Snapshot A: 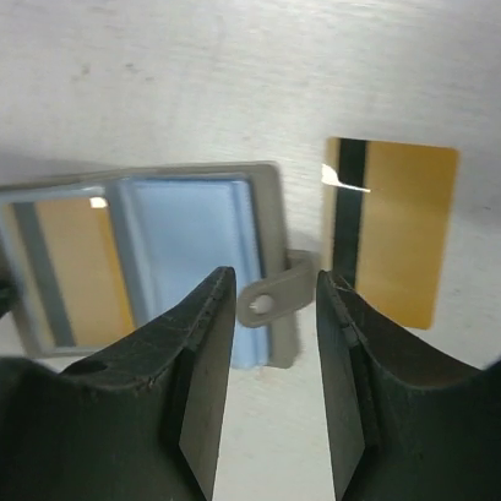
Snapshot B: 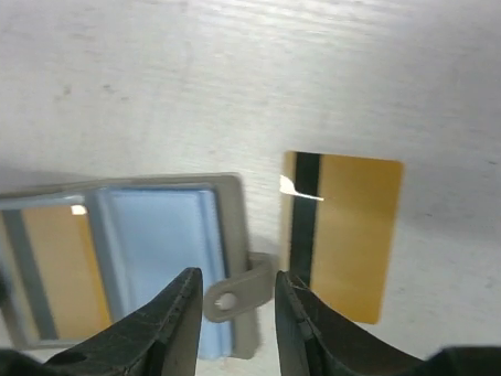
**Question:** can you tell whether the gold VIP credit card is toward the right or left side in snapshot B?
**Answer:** right

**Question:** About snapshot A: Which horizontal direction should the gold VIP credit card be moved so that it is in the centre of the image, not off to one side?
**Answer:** left

